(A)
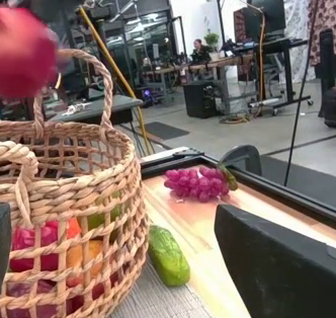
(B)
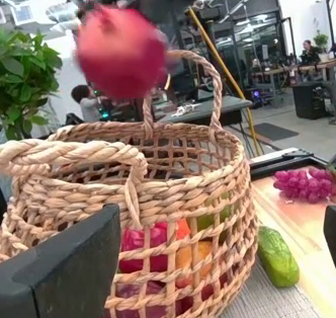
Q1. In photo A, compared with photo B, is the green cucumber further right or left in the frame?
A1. left

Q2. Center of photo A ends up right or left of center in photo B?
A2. right

